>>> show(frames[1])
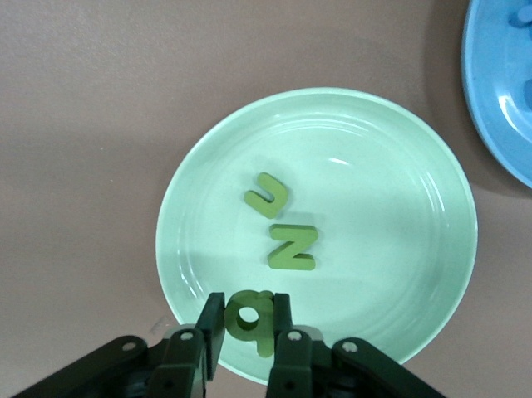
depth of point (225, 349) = 0.215 m
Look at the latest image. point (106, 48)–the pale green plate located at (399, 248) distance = 0.229 m
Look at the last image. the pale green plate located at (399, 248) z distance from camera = 0.222 m
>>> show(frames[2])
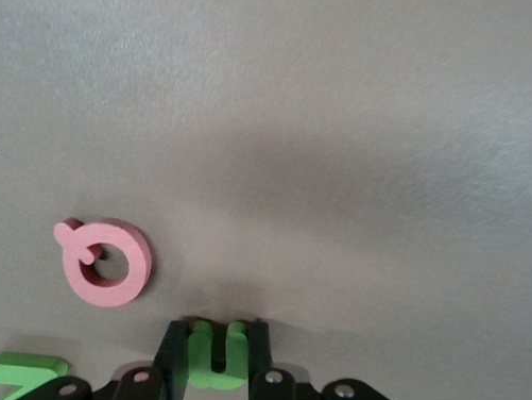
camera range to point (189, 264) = 0.156 m
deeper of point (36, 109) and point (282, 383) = Point (36, 109)
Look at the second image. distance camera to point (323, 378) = 0.164 m
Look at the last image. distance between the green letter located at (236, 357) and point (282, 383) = 0.042 m
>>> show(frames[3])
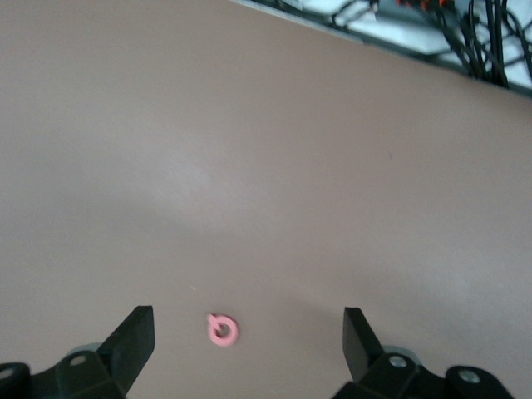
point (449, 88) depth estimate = 0.374 m
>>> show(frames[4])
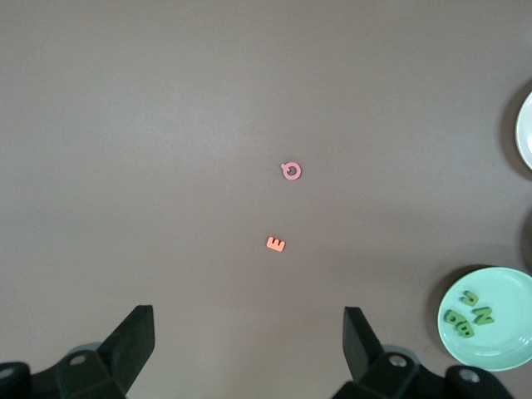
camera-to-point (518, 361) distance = 0.589 m
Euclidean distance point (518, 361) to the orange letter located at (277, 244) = 0.492 m
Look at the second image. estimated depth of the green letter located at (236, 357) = 0.153 m
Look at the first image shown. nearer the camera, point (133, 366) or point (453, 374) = Point (133, 366)
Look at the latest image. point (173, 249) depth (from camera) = 0.643 m
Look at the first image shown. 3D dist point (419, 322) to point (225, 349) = 0.133 m
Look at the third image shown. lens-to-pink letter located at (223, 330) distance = 0.372 m
